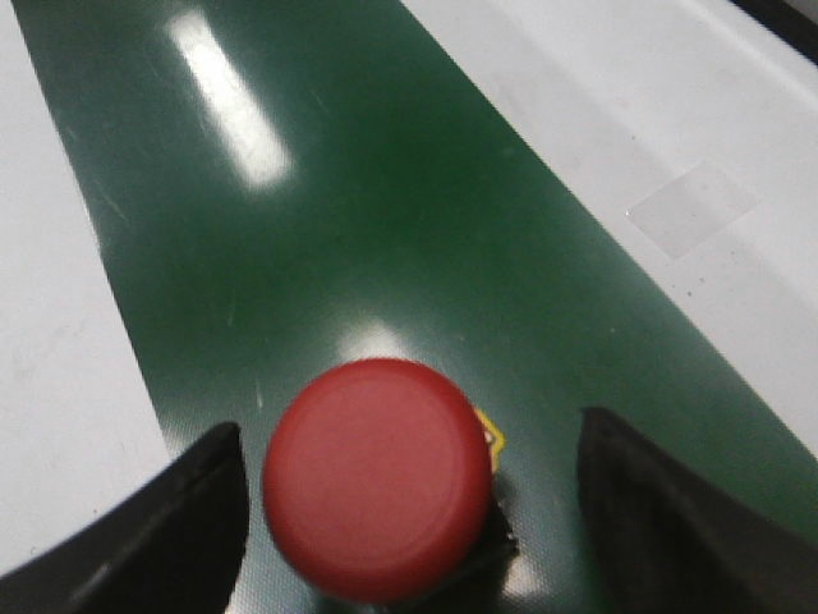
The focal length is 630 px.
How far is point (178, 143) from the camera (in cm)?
24.2
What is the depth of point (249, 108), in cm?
24.5
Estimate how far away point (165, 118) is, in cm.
24.9
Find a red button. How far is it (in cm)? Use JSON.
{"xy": [376, 480], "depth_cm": 10.1}
